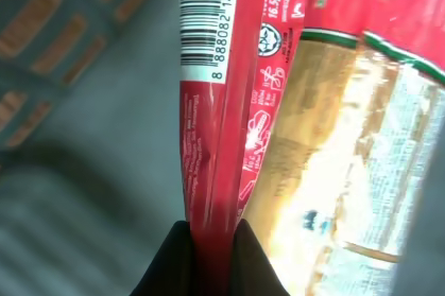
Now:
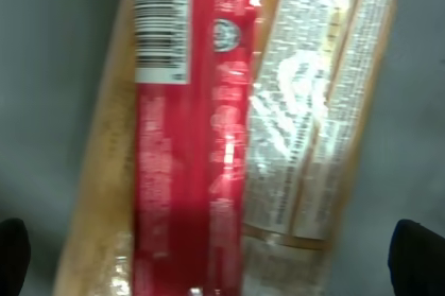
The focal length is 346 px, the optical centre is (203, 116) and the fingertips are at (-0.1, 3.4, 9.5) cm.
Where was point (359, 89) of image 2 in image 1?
[427, 158]
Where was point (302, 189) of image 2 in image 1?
[391, 221]
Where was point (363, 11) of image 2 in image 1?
[436, 108]
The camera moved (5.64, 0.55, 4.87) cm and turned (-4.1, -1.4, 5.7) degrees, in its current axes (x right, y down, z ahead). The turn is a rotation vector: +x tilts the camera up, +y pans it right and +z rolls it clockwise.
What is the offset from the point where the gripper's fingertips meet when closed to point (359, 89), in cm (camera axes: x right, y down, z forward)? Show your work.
Match in image 1: (427, 158)
Lens distortion: small
With the camera's turn undone = (427, 158) rotated by (4.1, 1.4, -5.7) degrees = (440, 110)
Shift in x = 440 - 359 = 81 px
Pixels from centre = 440 - 203 = 237 px
Depth = (focal length · move right - pixels from centre · move ahead) / shift = (346 · 5.64 - 237 · 4.87) / 81 = (1951.44 - 1154.19) / 81 = 797.25 / 81 = 9.8 cm
Right of the camera = (x - centre x) · depth / focal length = (359 - 203) · 9.8 / 346 = 4.4 cm
Down from the camera = (y - centre y) · depth / focal length = (89 - 116) · 9.8 / 346 = -0.8 cm
From the fingertips = (right, down, depth) - fingertips = (4.4, -0.8, 9.8) - (-0.1, 3.4, 9.5) = (4.5, -4.2, 0.3) cm
Between the fingers? no
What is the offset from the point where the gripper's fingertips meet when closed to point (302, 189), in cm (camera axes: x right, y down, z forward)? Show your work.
Match in image 1: (391, 221)
Lens distortion: small
With the camera's turn undone = (391, 221) rotated by (4.1, 1.4, -5.7) degrees = (407, 176)
Shift in x = 407 - 302 = 105 px
Pixels from centre = 407 - 203 = 204 px
Depth = (focal length · move right - pixels from centre · move ahead) / shift = (346 · 5.64 - 204 · 4.87) / 105 = (1951.44 - 993.48) / 105 = 957.96 / 105 = 9.1 cm
Right of the camera = (x - centre x) · depth / focal length = (302 - 203) · 9.1 / 346 = 2.6 cm
Down from the camera = (y - centre y) · depth / focal length = (189 - 116) · 9.1 / 346 = 1.9 cm
From the fingertips = (right, down, depth) - fingertips = (2.6, 1.9, 9.1) - (-0.1, 3.4, 9.5) = (2.7, -1.5, -0.4) cm
Between the fingers? maybe
